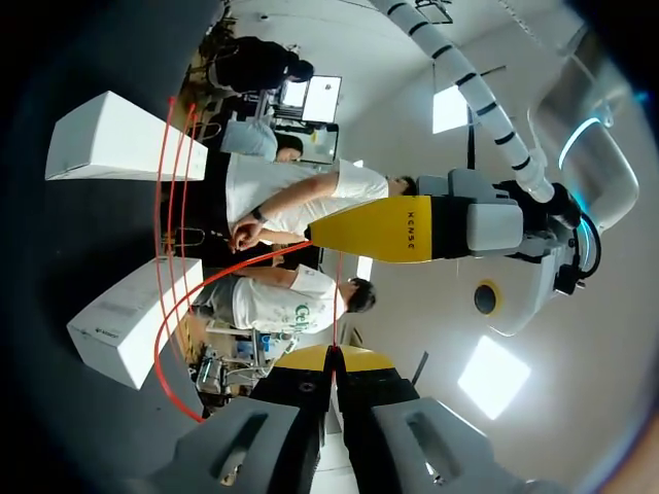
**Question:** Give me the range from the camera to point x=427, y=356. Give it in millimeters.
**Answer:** 2060 mm, roughly.

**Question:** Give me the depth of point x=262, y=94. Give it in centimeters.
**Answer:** The camera is 145.4 cm from point x=262, y=94.

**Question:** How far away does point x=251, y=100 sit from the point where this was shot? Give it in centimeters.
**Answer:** Depth: 217.7 cm.

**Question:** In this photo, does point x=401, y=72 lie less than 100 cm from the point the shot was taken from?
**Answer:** Nope

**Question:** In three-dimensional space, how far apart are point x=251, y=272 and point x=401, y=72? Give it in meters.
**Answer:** Roughly 3.428 m in a straight line.

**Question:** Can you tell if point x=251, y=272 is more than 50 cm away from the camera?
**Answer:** Yep

